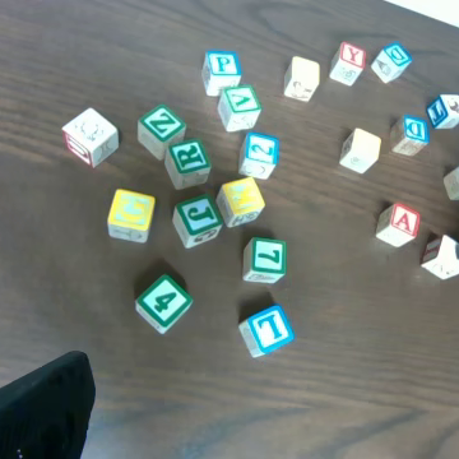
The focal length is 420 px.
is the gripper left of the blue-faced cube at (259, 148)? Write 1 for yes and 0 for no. 0
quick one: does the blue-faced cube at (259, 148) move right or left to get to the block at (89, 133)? left
